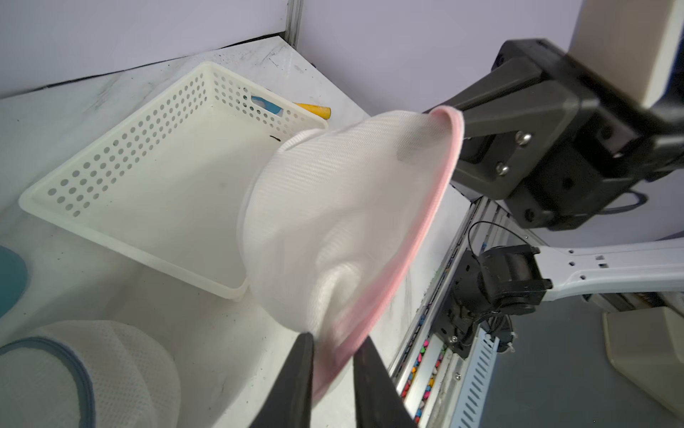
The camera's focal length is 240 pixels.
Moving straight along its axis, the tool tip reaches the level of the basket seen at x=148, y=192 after 28.4 centimeters.
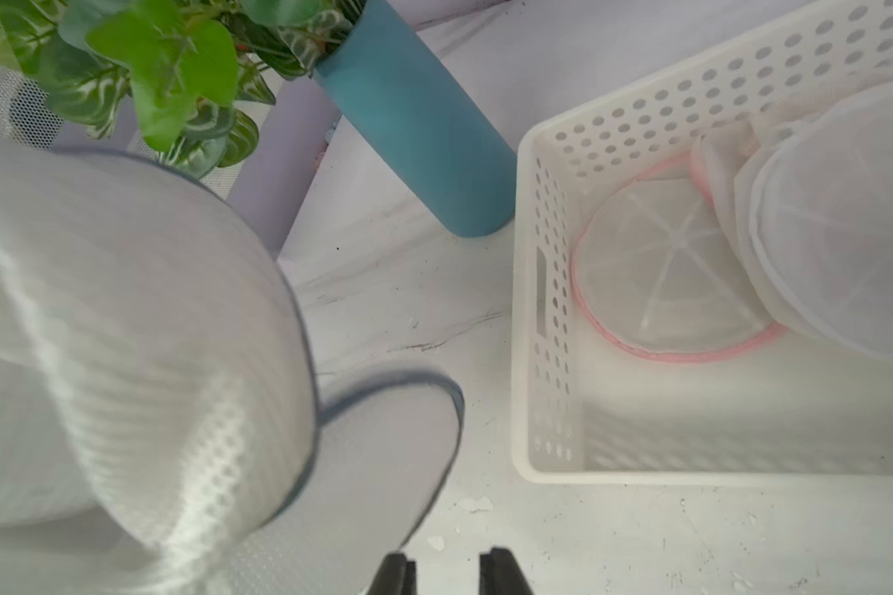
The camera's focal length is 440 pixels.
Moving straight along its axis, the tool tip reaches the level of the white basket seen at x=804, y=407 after 15.0 centimeters.
